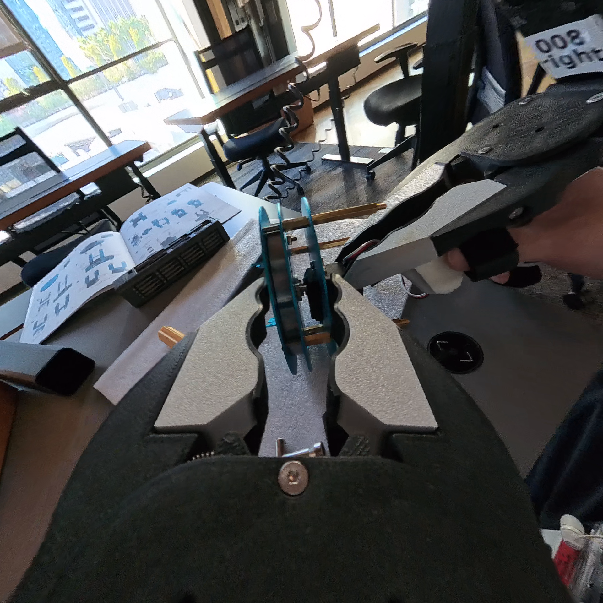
Input: Depth reading at point (300, 70)?
Output: Roughly 130cm.
Input: If you measured from the camera, would point (495, 144) or point (373, 161) be closer?
Output: Should be point (495, 144).
Input: What's the range from the camera to point (388, 301)?
Output: It's 23cm away.
Input: Need depth of point (90, 133) from the camera.
Output: Somewhere near 255cm.
Input: Kindly provide the distance between point (373, 161) and point (49, 48).
Output: That's roughly 295cm.
Input: Quick one: depth of point (49, 48)?
Output: Its depth is about 218cm.
Input: Please tell me the depth of point (178, 163) as seen from the camera.
Output: About 288cm.
